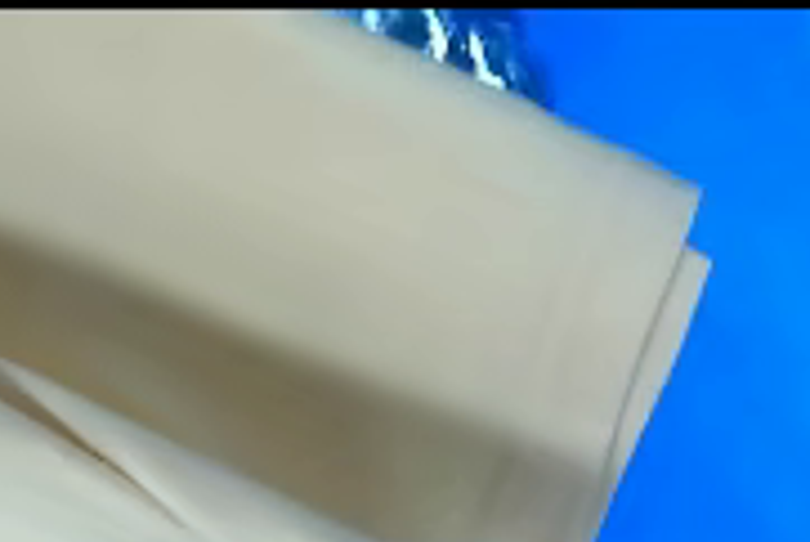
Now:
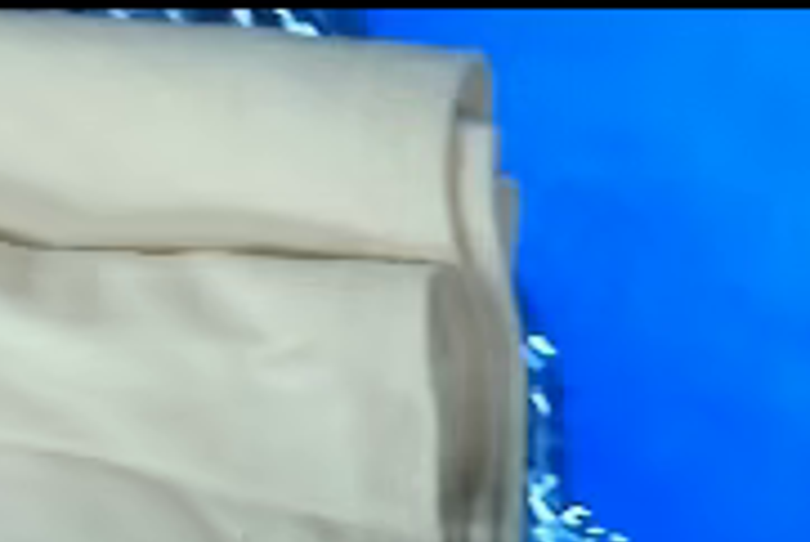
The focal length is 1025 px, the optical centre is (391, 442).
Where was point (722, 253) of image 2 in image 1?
[759, 392]
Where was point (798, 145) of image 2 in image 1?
out of view
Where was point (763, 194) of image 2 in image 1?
[802, 357]
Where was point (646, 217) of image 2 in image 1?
[710, 348]
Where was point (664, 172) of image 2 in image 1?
[734, 317]
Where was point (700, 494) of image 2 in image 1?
out of view
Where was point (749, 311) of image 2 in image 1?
[766, 442]
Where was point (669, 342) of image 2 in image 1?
[698, 450]
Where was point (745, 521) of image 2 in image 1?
out of view
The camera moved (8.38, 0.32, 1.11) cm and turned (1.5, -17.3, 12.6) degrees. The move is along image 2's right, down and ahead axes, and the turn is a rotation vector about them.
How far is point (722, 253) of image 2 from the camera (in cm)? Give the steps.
In image 1: (759, 392)
Lens distortion: small
With the camera's turn undone = (759, 392) rotated by (-1.5, 17.3, -12.6) degrees = (1138, 282)
Shift in x = 1138 − 722 = 416 px
Pixels from centre = 1138 − 391 = 747 px
Depth = (focal length × move right − pixels from centre × move ahead) / shift = (1025 × 8.38 − 747 × 1.11) / 416 = (8589.5 − 829.17) / 416 = 7760.33 / 416 = 18.7 cm
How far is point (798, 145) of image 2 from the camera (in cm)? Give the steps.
In image 1: out of view, so can't triangulate
Depth by eye ≈ 17.8 cm
